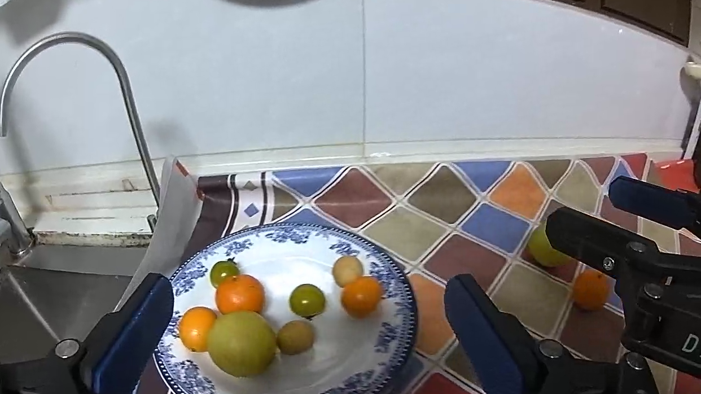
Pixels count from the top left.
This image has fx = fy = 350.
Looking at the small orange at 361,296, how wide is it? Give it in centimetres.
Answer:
3 centimetres.
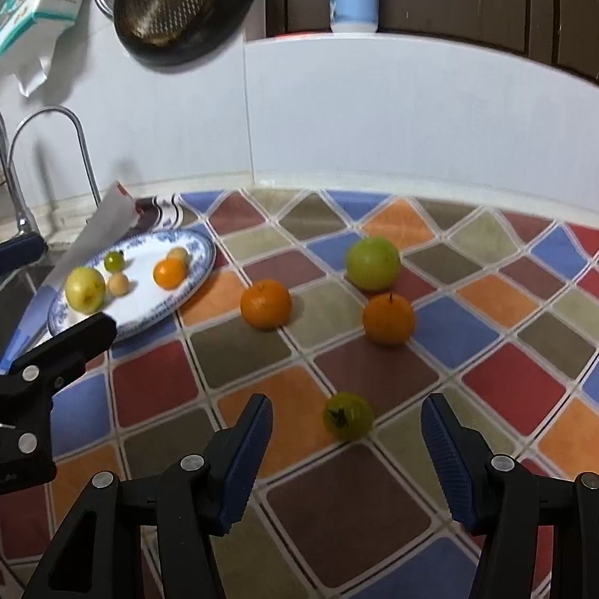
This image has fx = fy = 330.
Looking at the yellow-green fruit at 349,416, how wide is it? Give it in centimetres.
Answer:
3 centimetres.
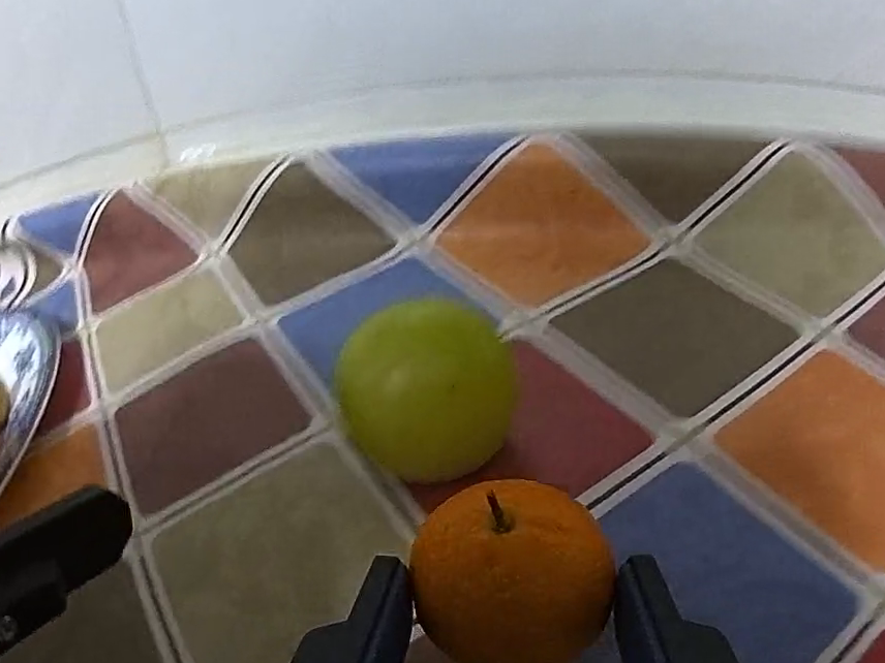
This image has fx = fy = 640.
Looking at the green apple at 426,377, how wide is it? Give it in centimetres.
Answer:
5 centimetres.
